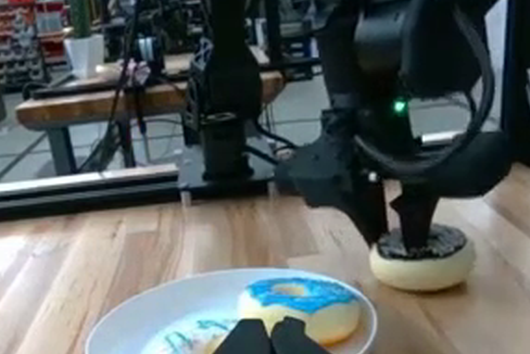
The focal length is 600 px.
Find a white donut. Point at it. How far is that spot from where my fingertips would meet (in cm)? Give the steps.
Where the fingertips would meet: at (275, 353), depth ≈ 11.0 cm
White donut: at (308, 299), depth ≈ 39.5 cm
Ahead = object depth - fingertip depth = 39.5 - 11.0 = 28.5 cm
Right of the fingertips ≈ 4.8 cm
Down from the fingertips ≈ 1.4 cm
Straight-line distance = √(ahead² + right² + down²) = √(28.5² + 4.8² + 1.4²) = 28.9 cm
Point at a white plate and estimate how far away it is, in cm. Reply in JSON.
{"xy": [204, 295], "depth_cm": 48.7}
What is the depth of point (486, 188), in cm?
40.8
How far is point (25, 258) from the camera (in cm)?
64.9
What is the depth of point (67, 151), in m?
1.615
